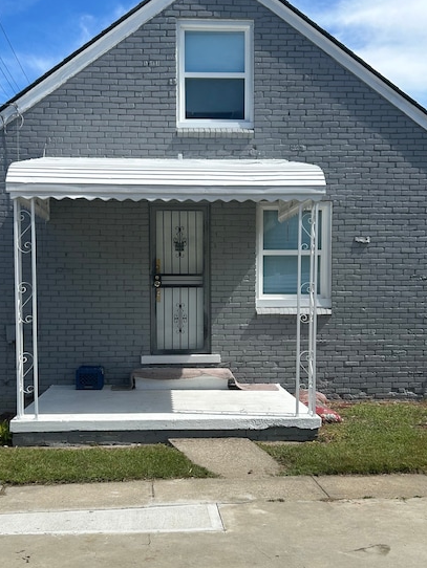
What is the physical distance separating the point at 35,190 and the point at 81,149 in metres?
2.27

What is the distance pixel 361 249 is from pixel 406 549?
18.8 ft

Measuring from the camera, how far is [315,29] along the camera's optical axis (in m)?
9.71

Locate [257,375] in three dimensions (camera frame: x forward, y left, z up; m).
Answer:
(9.77, -0.62, -1.30)

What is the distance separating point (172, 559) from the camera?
455 centimetres

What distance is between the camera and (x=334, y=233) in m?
9.89

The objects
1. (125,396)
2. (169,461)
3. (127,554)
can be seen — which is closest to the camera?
(127,554)

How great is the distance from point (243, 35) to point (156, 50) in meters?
1.28

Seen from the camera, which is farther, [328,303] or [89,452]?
[328,303]

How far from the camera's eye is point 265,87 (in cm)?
978

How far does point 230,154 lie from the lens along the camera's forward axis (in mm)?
9726

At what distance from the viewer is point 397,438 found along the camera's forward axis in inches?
305

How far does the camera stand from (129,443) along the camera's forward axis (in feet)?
24.7

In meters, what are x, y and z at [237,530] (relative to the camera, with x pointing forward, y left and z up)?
(5.11, -0.18, -1.86)

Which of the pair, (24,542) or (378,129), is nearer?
(24,542)

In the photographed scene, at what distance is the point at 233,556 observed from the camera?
4.61 meters

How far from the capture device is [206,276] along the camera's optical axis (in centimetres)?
980

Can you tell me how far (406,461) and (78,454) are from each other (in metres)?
3.35

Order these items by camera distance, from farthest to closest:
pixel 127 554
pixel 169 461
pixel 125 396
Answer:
1. pixel 125 396
2. pixel 169 461
3. pixel 127 554

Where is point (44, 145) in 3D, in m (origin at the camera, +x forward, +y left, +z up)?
(9.45, 2.30, 1.88)

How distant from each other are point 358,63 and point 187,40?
2.39 m

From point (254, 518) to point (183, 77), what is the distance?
647 cm

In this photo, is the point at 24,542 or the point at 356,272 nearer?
the point at 24,542
